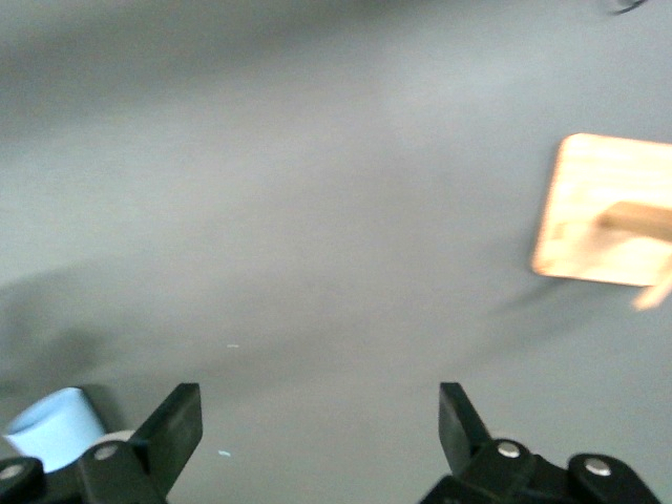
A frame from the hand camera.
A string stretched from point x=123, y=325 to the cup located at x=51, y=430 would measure 0.137 m.
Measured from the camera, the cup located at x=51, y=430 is 0.467 m away.
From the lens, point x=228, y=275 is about 0.491 m away.
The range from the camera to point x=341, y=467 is 0.552 m.
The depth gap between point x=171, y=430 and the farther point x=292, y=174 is 0.337 m.
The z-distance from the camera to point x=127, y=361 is 0.518 m.
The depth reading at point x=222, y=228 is 0.478 m.
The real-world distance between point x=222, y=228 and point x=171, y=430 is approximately 0.371 m.
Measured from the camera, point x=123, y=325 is 0.507 m away.
